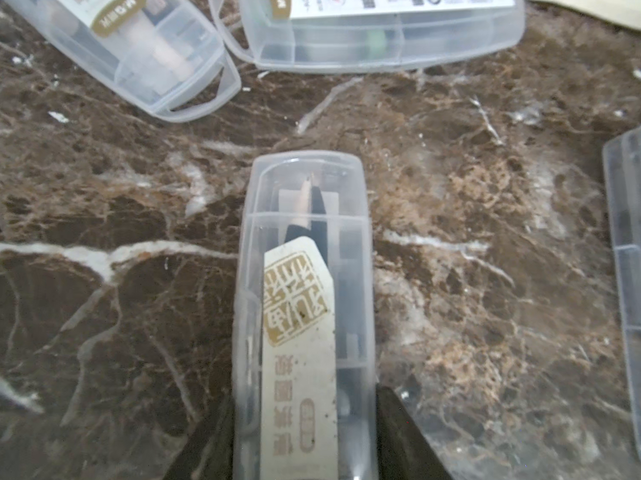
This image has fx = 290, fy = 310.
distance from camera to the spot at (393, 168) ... 128 mm
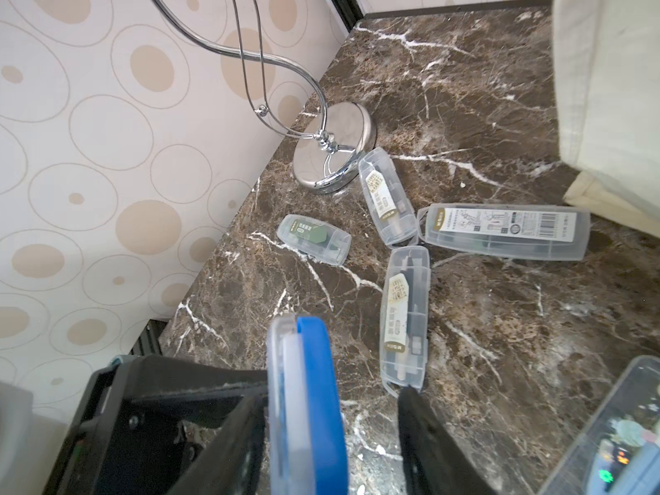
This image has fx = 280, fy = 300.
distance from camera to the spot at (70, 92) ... 378 mm
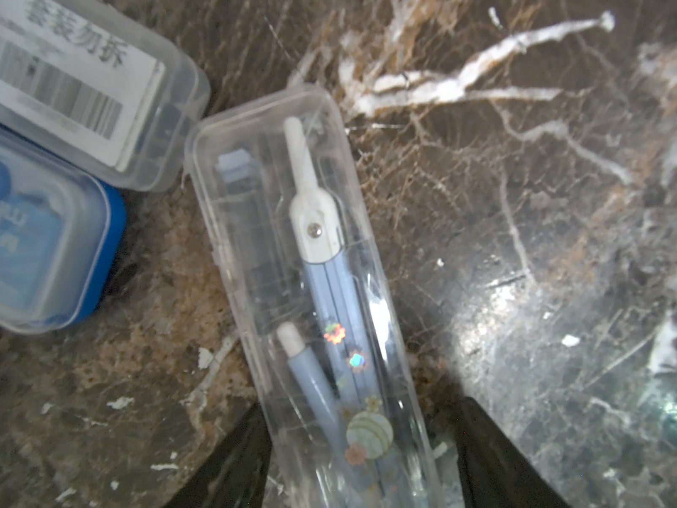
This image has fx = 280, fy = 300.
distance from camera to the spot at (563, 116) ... 83 mm
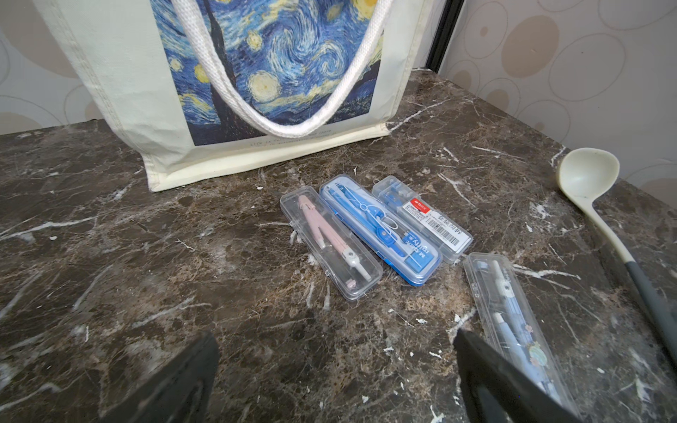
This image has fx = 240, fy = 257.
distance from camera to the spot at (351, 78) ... 207 mm
